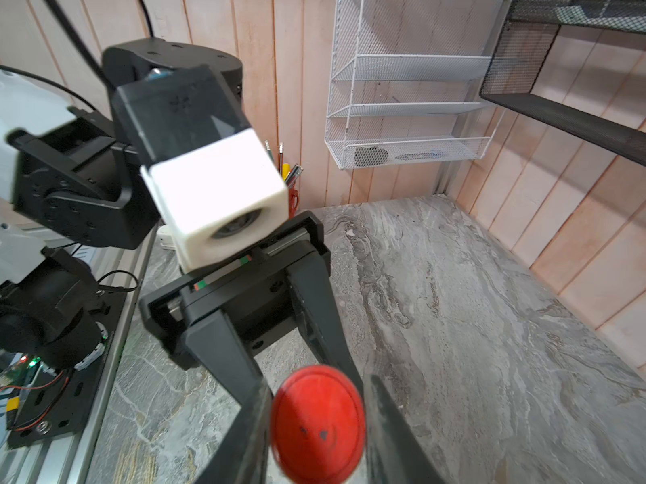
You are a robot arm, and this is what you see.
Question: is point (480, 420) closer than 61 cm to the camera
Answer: yes

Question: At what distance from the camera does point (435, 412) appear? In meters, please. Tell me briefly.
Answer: The range from the camera to point (435, 412) is 0.342 m.

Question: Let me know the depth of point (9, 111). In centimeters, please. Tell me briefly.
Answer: The depth of point (9, 111) is 15.9 cm.

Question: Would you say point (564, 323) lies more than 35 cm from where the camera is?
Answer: yes

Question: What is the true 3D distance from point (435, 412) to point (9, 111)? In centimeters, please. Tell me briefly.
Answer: In the real scene, point (435, 412) and point (9, 111) are separated by 46.5 cm, point to point.

